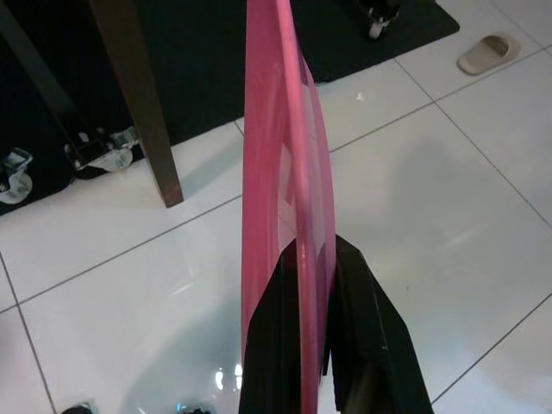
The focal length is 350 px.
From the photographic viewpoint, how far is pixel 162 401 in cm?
60.4

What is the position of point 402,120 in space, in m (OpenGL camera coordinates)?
(0.342, 0.225, -0.937)

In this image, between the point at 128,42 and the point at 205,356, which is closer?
the point at 128,42

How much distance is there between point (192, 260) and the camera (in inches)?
27.98

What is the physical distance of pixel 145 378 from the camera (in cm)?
61.5

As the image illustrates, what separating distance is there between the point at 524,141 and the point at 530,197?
0.585ft

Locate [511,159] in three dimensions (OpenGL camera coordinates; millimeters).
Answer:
(639, 119, -931)

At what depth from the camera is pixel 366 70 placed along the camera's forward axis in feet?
3.267

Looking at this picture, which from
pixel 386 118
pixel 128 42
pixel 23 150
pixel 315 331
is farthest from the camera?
pixel 386 118

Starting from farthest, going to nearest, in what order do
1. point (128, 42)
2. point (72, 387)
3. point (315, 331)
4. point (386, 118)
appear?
point (386, 118) → point (72, 387) → point (128, 42) → point (315, 331)

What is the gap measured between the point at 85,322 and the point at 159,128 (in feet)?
1.306

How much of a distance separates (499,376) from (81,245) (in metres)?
0.876

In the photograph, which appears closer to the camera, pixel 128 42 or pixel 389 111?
pixel 128 42

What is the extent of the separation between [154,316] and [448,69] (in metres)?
1.057

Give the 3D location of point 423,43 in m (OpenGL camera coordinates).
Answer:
(0.461, 0.499, -1.073)

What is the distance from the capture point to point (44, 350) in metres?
0.610

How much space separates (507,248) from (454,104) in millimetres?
428

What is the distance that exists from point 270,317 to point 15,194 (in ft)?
2.573

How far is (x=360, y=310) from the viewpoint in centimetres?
7.1

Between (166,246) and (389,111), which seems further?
(389,111)

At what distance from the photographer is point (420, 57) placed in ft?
3.458

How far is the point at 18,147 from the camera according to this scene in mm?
728

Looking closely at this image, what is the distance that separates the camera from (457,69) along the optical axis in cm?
105.2
